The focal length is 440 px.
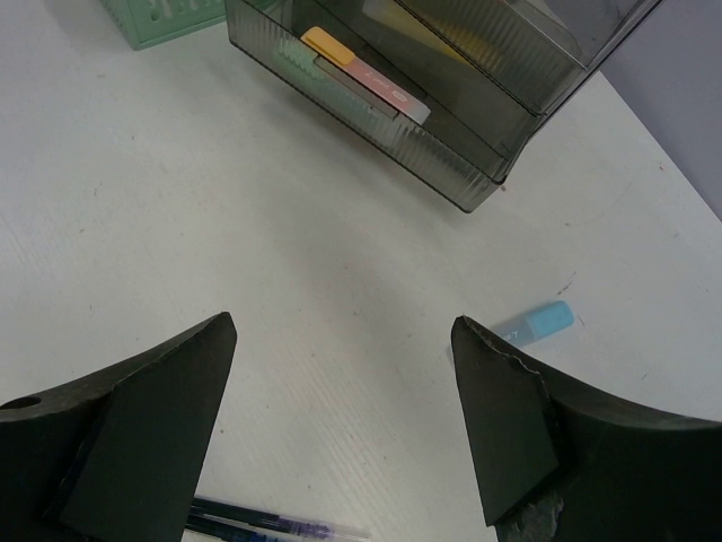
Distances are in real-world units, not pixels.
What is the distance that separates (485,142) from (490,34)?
9.1cm

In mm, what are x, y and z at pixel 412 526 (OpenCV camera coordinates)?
(37, 179, 315)

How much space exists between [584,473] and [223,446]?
28.9cm

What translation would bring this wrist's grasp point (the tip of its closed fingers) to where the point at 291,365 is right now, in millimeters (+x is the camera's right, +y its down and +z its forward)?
(-46, 49, 183)

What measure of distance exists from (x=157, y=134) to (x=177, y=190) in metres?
0.055

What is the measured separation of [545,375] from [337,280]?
27.6 cm

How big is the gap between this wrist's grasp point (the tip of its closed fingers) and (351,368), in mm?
200

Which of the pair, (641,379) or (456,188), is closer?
(456,188)

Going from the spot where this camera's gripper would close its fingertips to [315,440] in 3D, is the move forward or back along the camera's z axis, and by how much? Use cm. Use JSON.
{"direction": "forward", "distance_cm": 17.0}

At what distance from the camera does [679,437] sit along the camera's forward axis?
0.045m

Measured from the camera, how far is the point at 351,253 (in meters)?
0.372

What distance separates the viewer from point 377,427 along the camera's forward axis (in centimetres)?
33.2

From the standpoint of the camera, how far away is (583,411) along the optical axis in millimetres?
71

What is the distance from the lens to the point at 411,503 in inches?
12.59

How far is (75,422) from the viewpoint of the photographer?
67 millimetres

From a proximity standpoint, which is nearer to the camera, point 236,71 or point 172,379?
point 172,379

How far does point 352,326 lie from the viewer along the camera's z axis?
35.3 centimetres

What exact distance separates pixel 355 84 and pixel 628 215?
0.325 m

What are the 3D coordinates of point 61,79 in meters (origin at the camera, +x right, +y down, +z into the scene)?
(-0.252, -0.167, 0.367)

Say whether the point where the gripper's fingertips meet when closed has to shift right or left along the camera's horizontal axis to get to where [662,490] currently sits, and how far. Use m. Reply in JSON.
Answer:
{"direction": "right", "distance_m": 0.042}

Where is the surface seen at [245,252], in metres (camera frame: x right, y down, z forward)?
(-0.093, -0.020, 0.353)

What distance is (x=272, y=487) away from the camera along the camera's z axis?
30.4 cm

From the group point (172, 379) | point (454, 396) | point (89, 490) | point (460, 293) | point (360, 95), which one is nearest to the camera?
point (89, 490)

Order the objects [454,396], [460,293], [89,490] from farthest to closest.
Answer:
1. [460,293]
2. [454,396]
3. [89,490]

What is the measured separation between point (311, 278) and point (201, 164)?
0.135 meters

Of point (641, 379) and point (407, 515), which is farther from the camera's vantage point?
point (641, 379)

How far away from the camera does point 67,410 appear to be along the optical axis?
70 millimetres
